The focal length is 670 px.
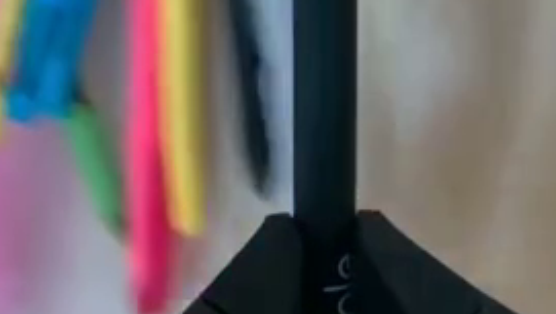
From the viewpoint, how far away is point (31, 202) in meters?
0.216

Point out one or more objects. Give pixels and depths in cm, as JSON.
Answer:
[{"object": "barrel", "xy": [321, 241], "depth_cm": 10.1}, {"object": "black pen", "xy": [321, 66], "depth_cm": 10.0}]

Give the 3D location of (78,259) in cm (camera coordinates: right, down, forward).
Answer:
(-6.3, 3.2, 21.0)

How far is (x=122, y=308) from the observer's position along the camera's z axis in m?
0.198

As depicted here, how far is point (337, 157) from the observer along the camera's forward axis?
10.1cm

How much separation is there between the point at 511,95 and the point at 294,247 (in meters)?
0.086

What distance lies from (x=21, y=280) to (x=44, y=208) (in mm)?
24

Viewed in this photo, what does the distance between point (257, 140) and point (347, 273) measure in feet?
0.276

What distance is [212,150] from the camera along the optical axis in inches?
7.41

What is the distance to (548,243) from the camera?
0.156m

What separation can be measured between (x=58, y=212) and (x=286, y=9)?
101mm

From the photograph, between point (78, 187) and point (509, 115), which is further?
point (78, 187)

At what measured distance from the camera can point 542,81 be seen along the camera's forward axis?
0.497 ft

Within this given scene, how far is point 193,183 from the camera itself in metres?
0.182

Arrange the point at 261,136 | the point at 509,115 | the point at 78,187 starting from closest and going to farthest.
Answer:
1. the point at 509,115
2. the point at 261,136
3. the point at 78,187

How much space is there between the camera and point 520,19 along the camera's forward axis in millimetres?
151

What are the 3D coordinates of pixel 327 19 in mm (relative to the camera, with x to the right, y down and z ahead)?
(7, -21, 99)

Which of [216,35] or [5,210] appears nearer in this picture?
[216,35]
